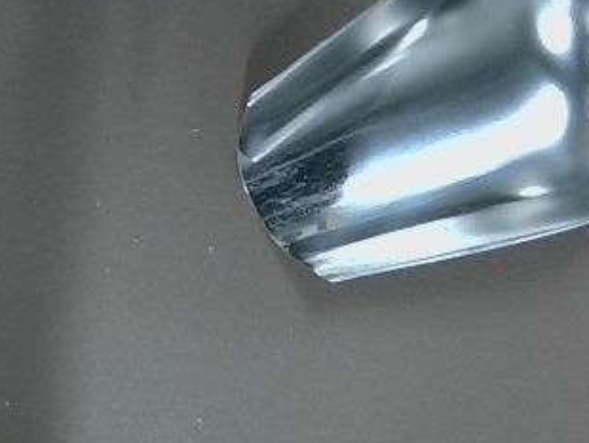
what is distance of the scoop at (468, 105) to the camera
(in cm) 30.1 cm
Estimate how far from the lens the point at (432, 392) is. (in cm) 32.8 cm
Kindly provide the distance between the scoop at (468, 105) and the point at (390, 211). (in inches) 1.7 in
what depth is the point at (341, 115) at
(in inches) 11.8 in
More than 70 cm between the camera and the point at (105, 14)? nope
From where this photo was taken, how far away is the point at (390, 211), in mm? 304 mm
